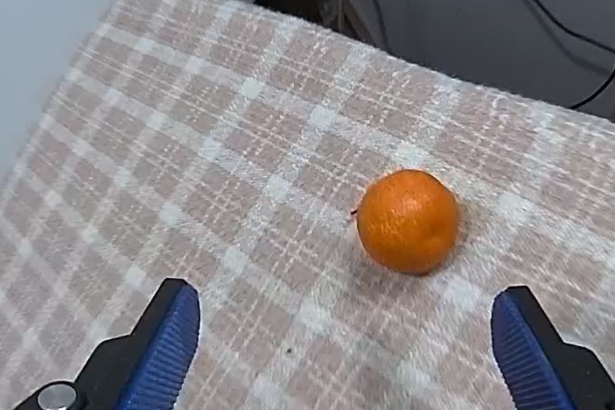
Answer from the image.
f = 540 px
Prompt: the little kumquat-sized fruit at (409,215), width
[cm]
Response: 3.7 centimeters

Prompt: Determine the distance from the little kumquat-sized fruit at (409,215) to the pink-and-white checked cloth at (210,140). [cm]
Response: 13.0 centimeters

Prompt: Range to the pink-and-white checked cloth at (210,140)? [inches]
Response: 10.7 inches

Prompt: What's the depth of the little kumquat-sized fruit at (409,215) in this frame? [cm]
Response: 18.2 centimeters

